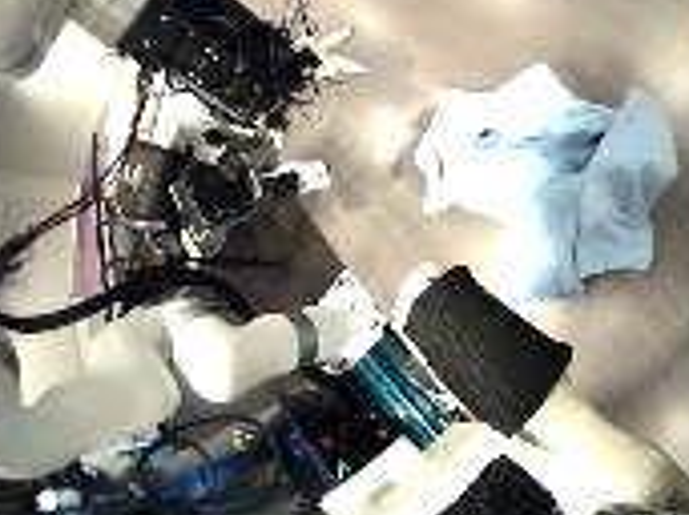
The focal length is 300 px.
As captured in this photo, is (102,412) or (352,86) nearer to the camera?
(102,412)

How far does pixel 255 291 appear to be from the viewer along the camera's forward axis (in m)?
2.035

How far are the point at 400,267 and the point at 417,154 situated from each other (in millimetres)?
159

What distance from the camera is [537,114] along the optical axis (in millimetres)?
267

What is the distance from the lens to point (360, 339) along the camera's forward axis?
57.0 centimetres

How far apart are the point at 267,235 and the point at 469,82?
5.637ft

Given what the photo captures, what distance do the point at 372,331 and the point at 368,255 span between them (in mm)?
172

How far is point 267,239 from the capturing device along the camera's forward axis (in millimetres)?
1923

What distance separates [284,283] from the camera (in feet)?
6.045

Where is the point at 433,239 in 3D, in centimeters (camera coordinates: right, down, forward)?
(11.8, -2.2, 39.6)

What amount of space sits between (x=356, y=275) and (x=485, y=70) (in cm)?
35.2

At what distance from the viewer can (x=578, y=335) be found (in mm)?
289

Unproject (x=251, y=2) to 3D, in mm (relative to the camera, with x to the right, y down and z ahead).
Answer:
(-288, -752, 677)

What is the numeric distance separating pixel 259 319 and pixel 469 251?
12.27 inches

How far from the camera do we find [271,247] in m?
1.900

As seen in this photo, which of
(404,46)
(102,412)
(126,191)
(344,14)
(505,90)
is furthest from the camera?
(126,191)

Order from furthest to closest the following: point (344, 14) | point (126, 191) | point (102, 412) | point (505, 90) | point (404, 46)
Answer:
point (126, 191), point (344, 14), point (404, 46), point (505, 90), point (102, 412)

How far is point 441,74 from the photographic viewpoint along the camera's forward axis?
360 mm

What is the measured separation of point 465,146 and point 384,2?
335 mm

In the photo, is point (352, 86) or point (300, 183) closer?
point (300, 183)

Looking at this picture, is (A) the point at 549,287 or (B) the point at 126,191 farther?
(B) the point at 126,191

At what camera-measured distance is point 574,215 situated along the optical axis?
0.766 ft

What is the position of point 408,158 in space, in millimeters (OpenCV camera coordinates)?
(92, -138, 408)
